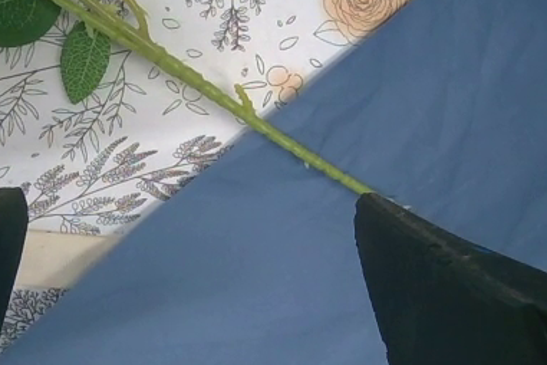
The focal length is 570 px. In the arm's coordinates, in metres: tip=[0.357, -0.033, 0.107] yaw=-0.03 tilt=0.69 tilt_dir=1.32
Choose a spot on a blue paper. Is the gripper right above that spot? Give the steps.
Blue paper: pixel (216, 349)
Spot straight below the gripper: (153, 136)
Gap right in the image: about 0.028 m
Gap up in the image: about -0.101 m
Image right, in the arm's axes = (cos(yaw), sin(yaw)) = (cos(-0.03), sin(-0.03)) = (1.000, -0.030)
Image up, in the arm's axes = (-sin(yaw), cos(yaw)) = (0.030, 1.000)
Move = gap right * image right + gap up * image up = 0.028 * (1.000, -0.030) + (-0.101) * (0.030, 1.000) = (0.025, -0.102) m
Goal = tip + move = (0.357, -0.033) + (0.025, -0.102) = (0.382, -0.135) m
Length of the move = sqrt(0.025^2 + (-0.102)^2) = 0.105 m
Lined up (within 0.02 m)? 0.105 >= 0.02, so no
